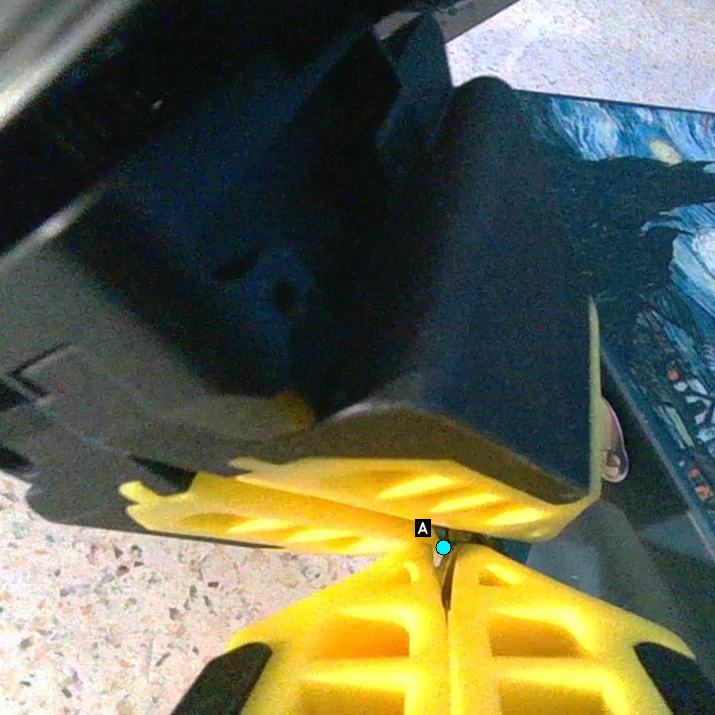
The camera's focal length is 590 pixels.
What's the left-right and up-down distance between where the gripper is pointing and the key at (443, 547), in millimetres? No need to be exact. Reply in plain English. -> Shift it 1 mm left and 9 mm up.
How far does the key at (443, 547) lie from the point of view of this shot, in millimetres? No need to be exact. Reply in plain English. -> The camera is 87 mm from the key at (443, 547).
